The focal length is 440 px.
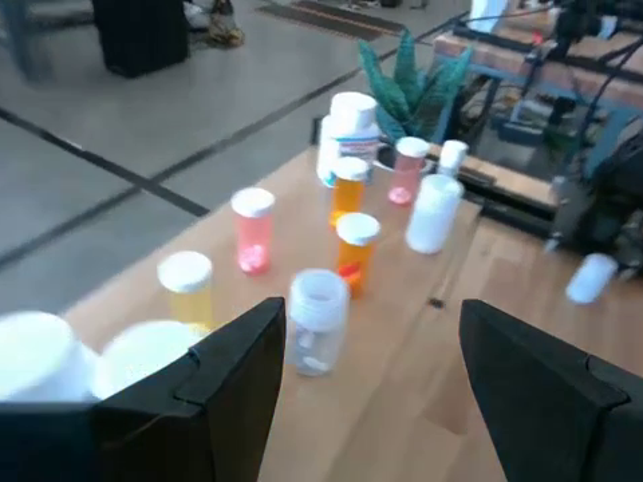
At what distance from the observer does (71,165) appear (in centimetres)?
223.3

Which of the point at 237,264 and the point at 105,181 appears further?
the point at 105,181

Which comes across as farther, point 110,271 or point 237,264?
point 110,271

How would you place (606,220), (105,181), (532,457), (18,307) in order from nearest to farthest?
1. (532,457)
2. (606,220)
3. (18,307)
4. (105,181)

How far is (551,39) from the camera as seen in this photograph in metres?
1.559

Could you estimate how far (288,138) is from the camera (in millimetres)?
2696

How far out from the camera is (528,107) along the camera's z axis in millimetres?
2713

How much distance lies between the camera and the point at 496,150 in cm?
250.9

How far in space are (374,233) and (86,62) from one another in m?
3.793

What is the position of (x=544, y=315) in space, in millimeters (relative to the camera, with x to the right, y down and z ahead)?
(279, 93, 528)

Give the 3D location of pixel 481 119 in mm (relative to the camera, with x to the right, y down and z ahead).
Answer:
(957, -724, 2549)

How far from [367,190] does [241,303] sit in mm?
190

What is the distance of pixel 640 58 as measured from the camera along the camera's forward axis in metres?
1.524

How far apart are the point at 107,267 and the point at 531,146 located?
7.448ft

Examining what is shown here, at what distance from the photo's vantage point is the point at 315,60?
389.0 cm

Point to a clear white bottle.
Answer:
(315, 319)

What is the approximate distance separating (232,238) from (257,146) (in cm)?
229.1

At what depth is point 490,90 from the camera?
261.8 cm
